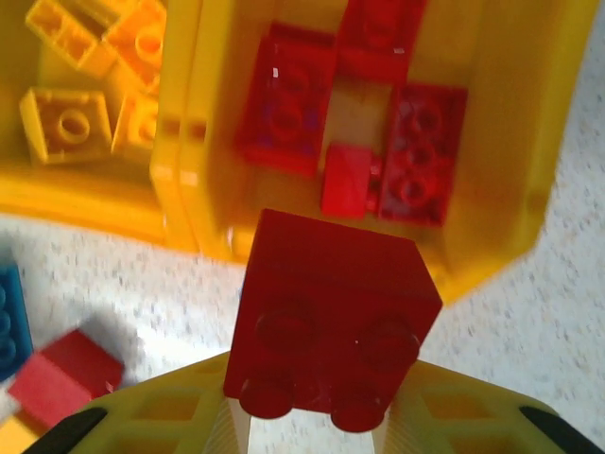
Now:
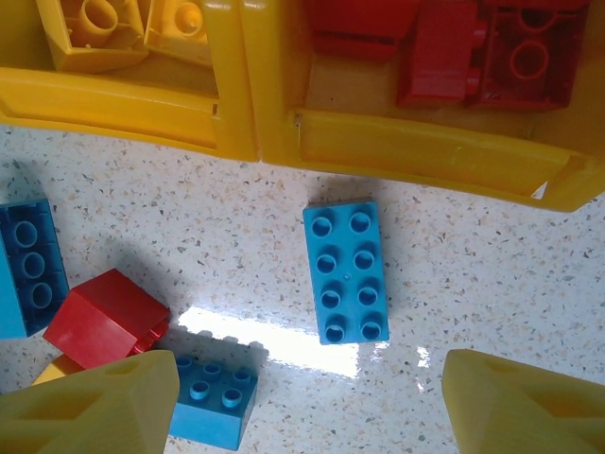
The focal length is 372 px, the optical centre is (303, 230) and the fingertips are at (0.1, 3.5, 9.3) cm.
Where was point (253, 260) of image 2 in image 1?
[199, 324]
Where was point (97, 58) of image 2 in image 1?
[69, 162]
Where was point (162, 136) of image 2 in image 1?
[120, 230]
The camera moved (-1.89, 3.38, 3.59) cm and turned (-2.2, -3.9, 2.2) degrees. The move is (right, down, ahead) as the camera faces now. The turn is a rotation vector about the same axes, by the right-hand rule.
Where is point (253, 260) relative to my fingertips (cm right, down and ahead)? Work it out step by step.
Match in image 1: (199, 324)
Lens distortion: small
With the camera's turn undone = (199, 324) rotated by (2.2, 3.9, -2.2) degrees = (230, 311)
Parallax in y = 311 - 260 = 51 px
Pixels from centre = 311 - 230 = 81 px
Depth = (focal length × move down - pixels from centre × move ahead) / parallax = (372 × 3.38 - 81 × 3.59) / 51 = (1257.36 - 290.79) / 51 = 966.57 / 51 = 19.0 cm
Right of the camera = (x - centre x) × depth / focal length = (253 - 303) × 19.0 / 372 = -2.6 cm
Down from the camera = (y - centre y) × depth / focal length = (260 - 230) × 19.0 / 372 = 1.5 cm
Offset = (right, down, depth) - fingertips = (-2.6, 1.5, 19.0) - (0.1, 3.5, 9.3) = (-2.7, -2.0, 9.7) cm
Between the fingers? no
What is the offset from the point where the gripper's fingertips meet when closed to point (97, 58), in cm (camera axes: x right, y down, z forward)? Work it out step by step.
Match in image 1: (69, 162)
Lens distortion: small
With the camera's turn undone = (69, 162) rotated by (2.2, 3.9, -2.2) degrees = (99, 158)
Parallax in y = 158 - 58 = 100 px
Pixels from centre = 158 - 230 = -72 px
Depth = (focal length × move down - pixels from centre × move ahead) / parallax = (372 × 3.38 - (-72) × 3.59) / 100 = (1257.36 - (-258.48)) / 100 = 1515.84 / 100 = 15.2 cm
Right of the camera ≈ -8.6 cm
Down from the camera ≈ -7.2 cm
Offset = (right, down, depth) - fingertips = (-8.6, -7.2, 15.2) - (0.1, 3.5, 9.3) = (-8.7, -10.7, 5.9) cm
Between the fingers? no
